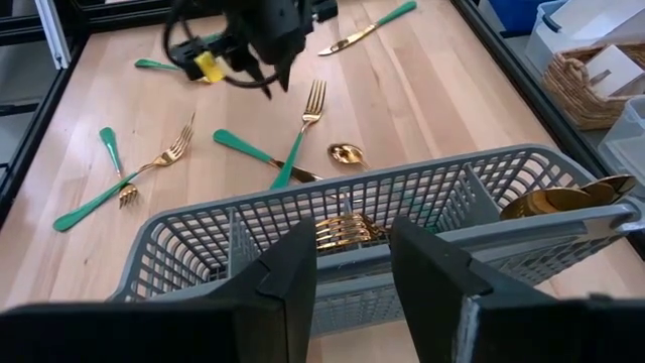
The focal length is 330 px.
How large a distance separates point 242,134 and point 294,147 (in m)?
0.08

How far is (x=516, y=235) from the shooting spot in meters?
0.16

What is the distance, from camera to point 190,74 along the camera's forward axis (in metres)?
0.32

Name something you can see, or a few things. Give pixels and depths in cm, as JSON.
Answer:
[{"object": "spoon", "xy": [564, 197], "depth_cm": 17.7}]

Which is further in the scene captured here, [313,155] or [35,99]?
[35,99]

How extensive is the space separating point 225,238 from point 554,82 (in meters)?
1.81

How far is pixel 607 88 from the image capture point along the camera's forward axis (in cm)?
143.4

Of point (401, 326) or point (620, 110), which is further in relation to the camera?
point (620, 110)

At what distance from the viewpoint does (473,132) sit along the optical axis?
43.9 centimetres

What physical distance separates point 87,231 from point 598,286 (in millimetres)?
558

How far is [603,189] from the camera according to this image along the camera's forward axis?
6.74 inches

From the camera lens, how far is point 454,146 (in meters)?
0.43

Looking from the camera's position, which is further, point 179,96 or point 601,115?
point 601,115

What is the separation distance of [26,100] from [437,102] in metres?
0.66

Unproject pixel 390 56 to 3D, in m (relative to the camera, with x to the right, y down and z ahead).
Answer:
(0.114, -0.206, 0.545)

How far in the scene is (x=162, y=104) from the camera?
513 millimetres

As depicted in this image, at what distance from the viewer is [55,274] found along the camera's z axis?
36.3 centimetres

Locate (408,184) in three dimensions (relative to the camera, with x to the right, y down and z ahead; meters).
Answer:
(0.074, 0.003, 0.279)
